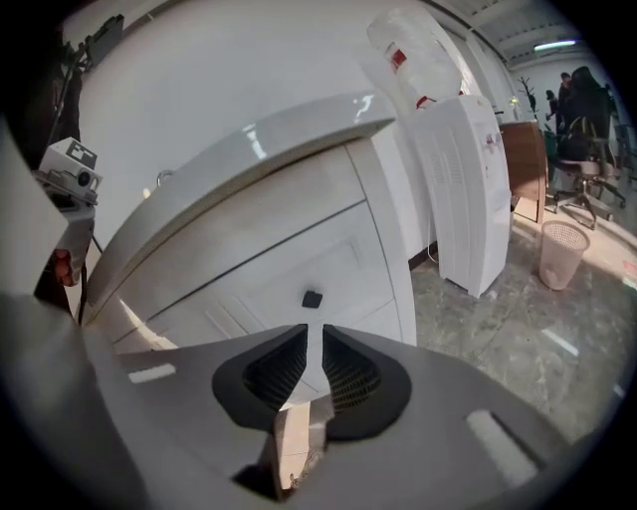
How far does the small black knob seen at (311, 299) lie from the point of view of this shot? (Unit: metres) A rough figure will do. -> 0.24 m
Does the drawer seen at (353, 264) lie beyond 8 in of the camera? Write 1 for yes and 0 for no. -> 1
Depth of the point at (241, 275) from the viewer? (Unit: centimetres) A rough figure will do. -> 22 cm
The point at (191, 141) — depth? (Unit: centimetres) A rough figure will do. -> 20 cm
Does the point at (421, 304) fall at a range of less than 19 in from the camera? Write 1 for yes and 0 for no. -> 0
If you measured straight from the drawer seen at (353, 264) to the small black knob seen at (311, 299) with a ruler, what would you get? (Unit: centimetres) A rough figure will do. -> 10 cm
